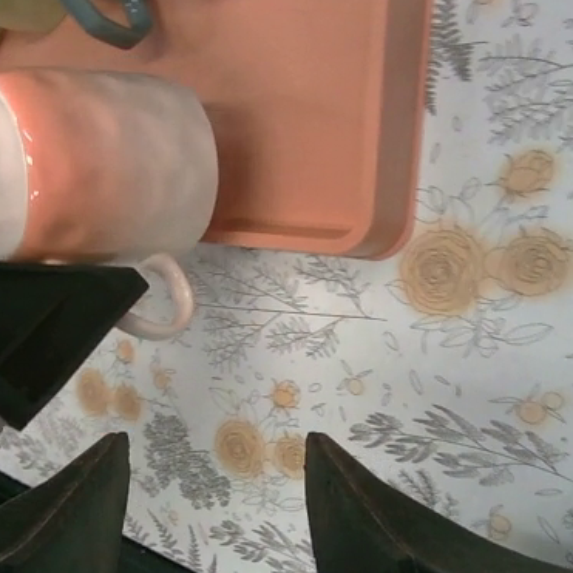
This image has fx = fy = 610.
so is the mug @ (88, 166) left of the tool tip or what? Yes.
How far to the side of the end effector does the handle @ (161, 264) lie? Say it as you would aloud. Left: one inch.
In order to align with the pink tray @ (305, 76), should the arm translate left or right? Right.
